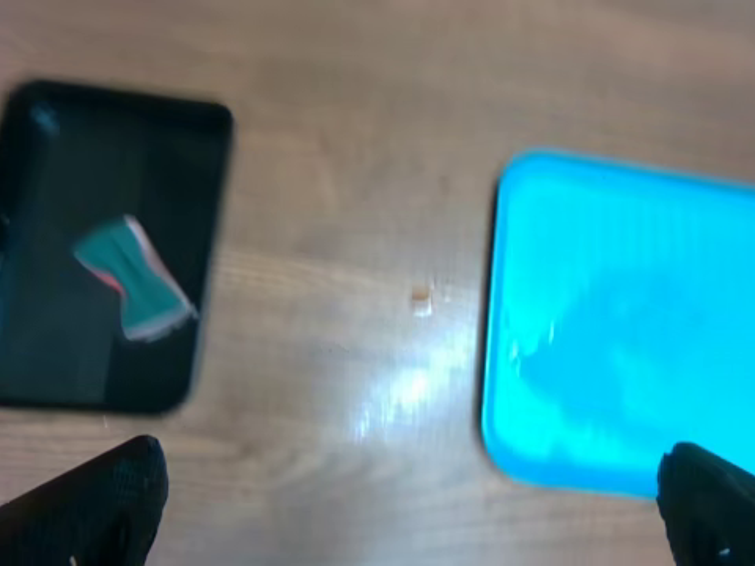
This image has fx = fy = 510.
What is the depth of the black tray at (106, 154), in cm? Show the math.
Actual size ≈ 26.4 cm
Edge pixels: (52, 406), (102, 90)
Size in the image = √((102 - 52)² + (406 - 90)²) = 320 px
Depth = focal length · actual size / size in the image = 510 · 26.4 / 320 = 42.1 cm
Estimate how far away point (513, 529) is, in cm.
42.8
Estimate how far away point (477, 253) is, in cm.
48.3
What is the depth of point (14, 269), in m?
0.42
